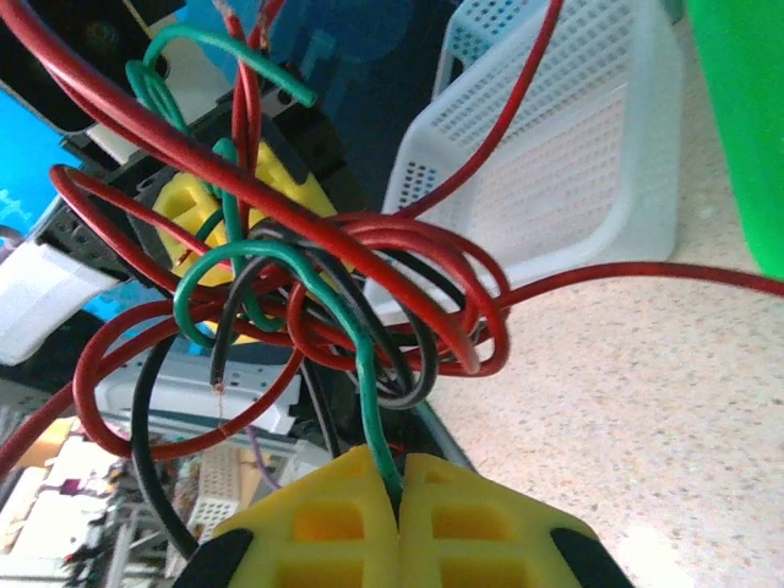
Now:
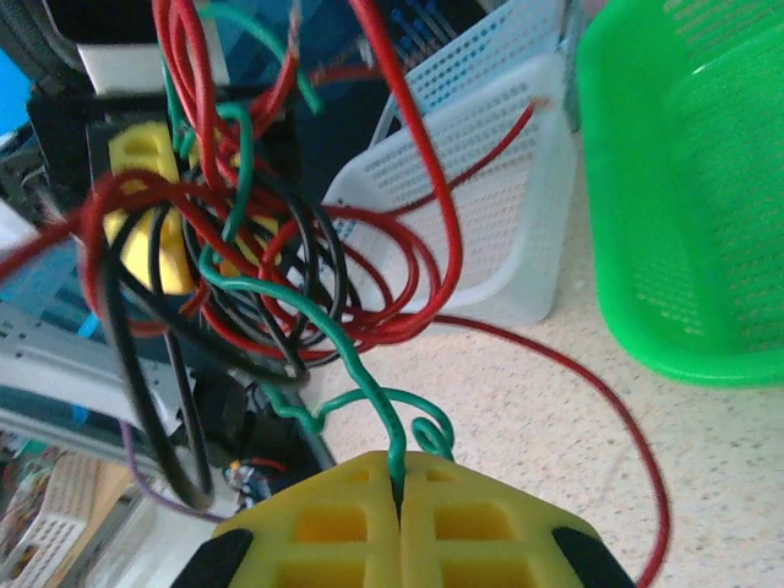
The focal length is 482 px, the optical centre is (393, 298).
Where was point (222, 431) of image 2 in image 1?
[335, 421]
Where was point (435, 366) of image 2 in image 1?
[543, 328]
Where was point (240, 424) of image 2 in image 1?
[351, 411]
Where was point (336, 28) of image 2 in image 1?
out of view
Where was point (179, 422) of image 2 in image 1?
[293, 417]
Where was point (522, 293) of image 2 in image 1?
[637, 237]
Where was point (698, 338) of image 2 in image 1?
out of view
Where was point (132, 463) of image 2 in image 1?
[260, 460]
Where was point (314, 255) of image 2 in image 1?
moved
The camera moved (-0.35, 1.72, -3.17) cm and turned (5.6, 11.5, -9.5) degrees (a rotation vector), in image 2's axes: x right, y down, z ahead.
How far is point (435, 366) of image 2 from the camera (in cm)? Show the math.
Match in image 1: (543, 328)
Lens distortion: small
With the camera's turn undone = (543, 328) rotated by (-5.6, -11.5, 9.5) degrees = (433, 389)
Shift in y = 389 − 366 = 23 px
Pixels from centre = 389 − 298 = 91 px
Depth = (focal length × move down − pixels from centre × move ahead) / shift = (482 × 1.72 − 91 × (-3.17)) / 23 = (829.04 − (-288.47)) / 23 = 1117.51 / 23 = 48.6 cm
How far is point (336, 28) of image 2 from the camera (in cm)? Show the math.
Match in image 1: out of view, so can't triangulate
Depth by eye ≈ 75.6 cm
